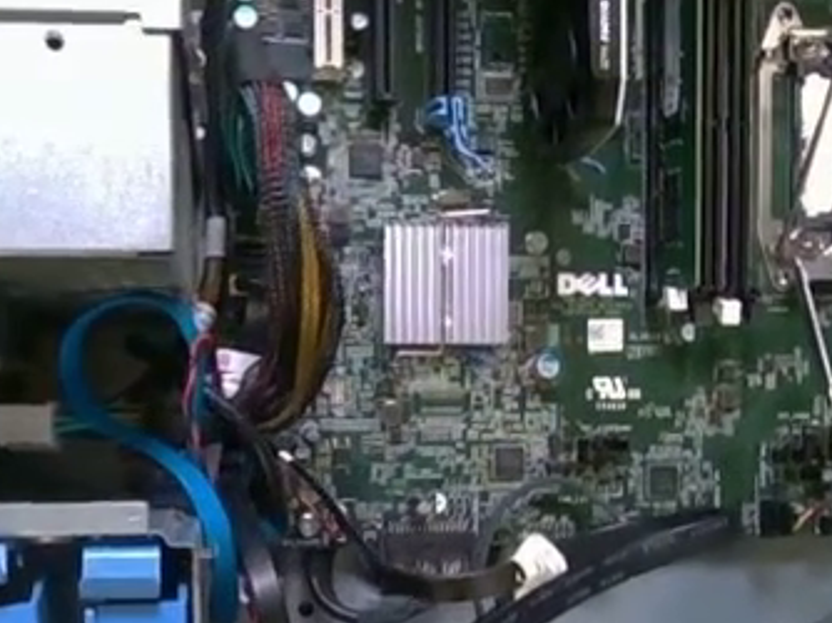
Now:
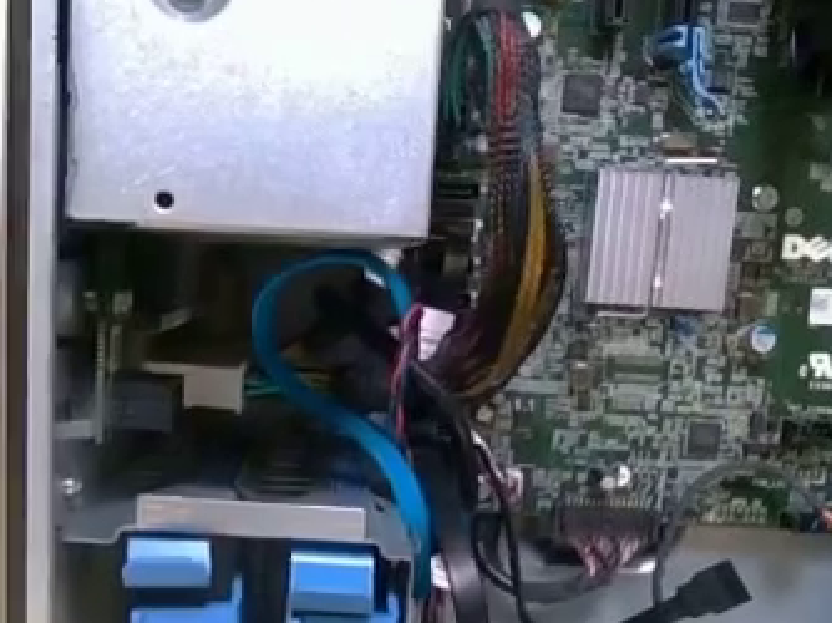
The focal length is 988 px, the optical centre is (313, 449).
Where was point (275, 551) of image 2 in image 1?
[71, 552]
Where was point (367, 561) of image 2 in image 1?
[154, 552]
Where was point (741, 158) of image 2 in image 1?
[511, 209]
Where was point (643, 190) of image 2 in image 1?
[426, 240]
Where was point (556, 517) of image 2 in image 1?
[381, 545]
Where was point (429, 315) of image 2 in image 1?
[236, 358]
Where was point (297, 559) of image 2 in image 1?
[89, 555]
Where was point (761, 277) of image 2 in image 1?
[541, 312]
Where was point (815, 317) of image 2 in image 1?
[594, 345]
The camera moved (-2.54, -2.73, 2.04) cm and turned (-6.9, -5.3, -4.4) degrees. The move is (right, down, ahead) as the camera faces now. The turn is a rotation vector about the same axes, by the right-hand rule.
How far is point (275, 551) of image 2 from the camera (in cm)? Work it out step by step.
Match in image 1: (71, 552)
Lens distortion: small
Without the rotation = (71, 552) rotated by (6.9, 5.3, 4.4) degrees = (164, 417)
Parallax in y = 417 - 551 = -134 px
Pixels from centre = 417 - 449 = -32 px
Depth = (focal length * move down - pixels from centre * move ahead) / parallax = (988 * (-2.73) - (-32) * 2.04) / (-134) = (-2697.24 - (-65.28)) / (-134) = -2631.96 / (-134) = 19.6 cm
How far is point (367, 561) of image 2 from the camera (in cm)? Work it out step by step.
Match in image 1: (154, 552)
Lens distortion: small
Without the rotation = (154, 552) rotated by (6.9, 5.3, 4.4) degrees = (244, 423)
Parallax in y = 423 - 561 = -138 px
Pixels from centre = 423 - 449 = -26 px
Depth = (focal length * move down - pixels from centre * move ahead) / parallax = (988 * (-2.73) - (-26) * 2.04) / (-138) = (-2697.24 - (-53.04)) / (-138) = -2644.2 / (-138) = 19.2 cm
